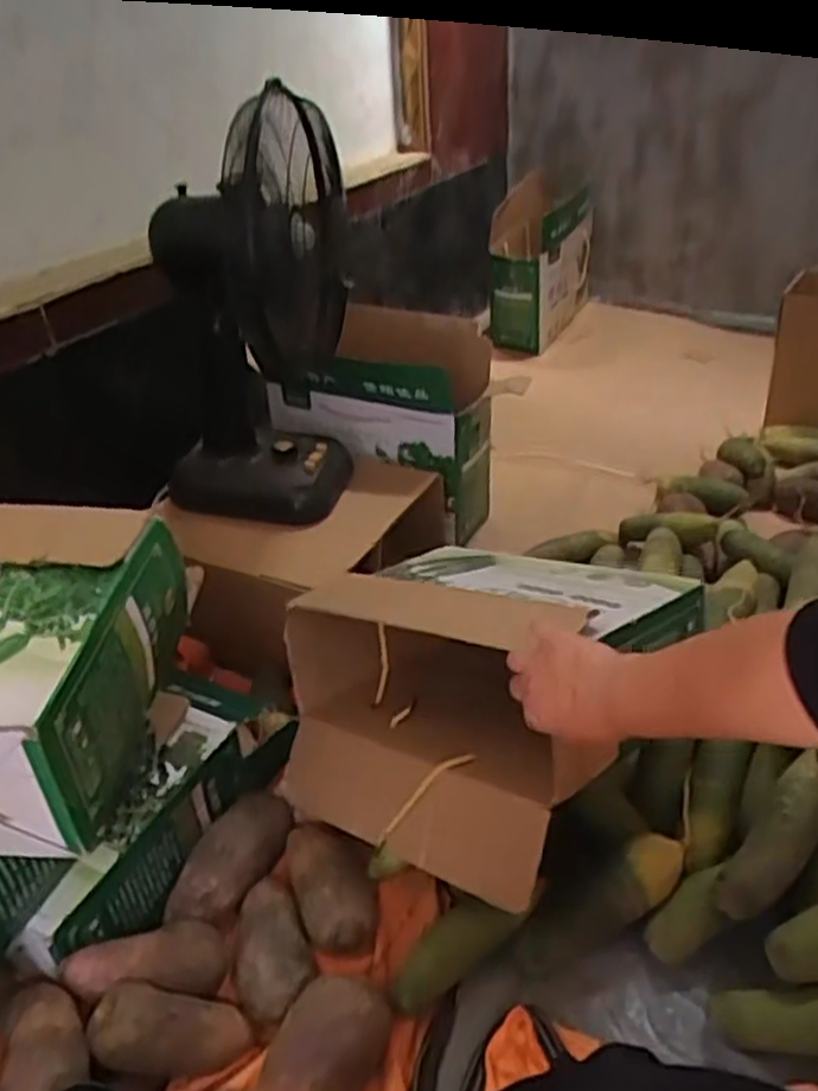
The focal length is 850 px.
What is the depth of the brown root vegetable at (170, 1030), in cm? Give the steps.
Endpoints: (92, 1012), (247, 1051)
Actual size ≈ 13.7 cm
Size in the image = √((247 - 92)² + (1051 - 1012)²) = 160 px
Depth = focal length · actual size / size in the image = 850 · 13.7 / 160 = 72.8 cm
